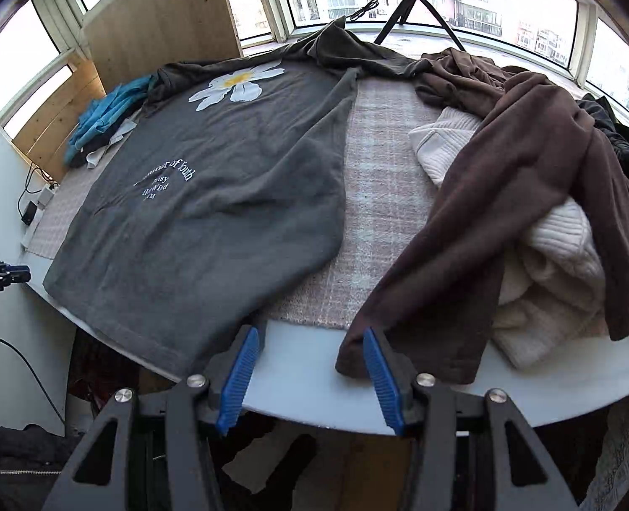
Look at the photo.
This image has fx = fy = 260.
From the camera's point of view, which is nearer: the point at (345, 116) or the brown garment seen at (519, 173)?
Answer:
The brown garment seen at (519, 173).
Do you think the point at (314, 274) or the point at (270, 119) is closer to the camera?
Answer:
The point at (314, 274).
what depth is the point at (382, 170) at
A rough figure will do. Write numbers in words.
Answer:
Two hundred twenty-three millimetres.
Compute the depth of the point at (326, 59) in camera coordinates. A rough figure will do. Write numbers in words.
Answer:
Three hundred thirty millimetres.
